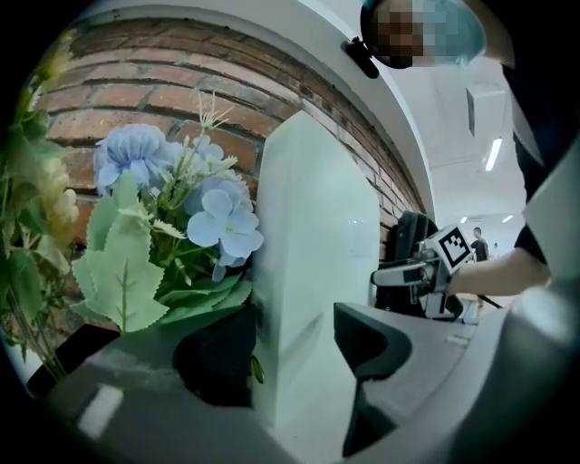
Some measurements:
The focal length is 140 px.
Estimate the distance between the camera and the spot at pixel 355,272. No need to be exact. Use a full sentence.
Answer: The estimated depth of the spot at pixel 355,272 from the camera is 0.13 m.
Estimate the distance between the camera and the spot at pixel 289,137. No need to be exact. Use a full sentence.
Answer: The estimated depth of the spot at pixel 289,137 from the camera is 0.08 m.
Estimate the distance between the camera and the spot at pixel 282,255. No need to be exact. Use a full sentence.
Answer: The estimated depth of the spot at pixel 282,255 from the camera is 0.07 m.
Estimate the distance between the camera and the spot at pixel 278,187. No need to be exact. Use a full sentence.
Answer: The estimated depth of the spot at pixel 278,187 from the camera is 0.08 m.
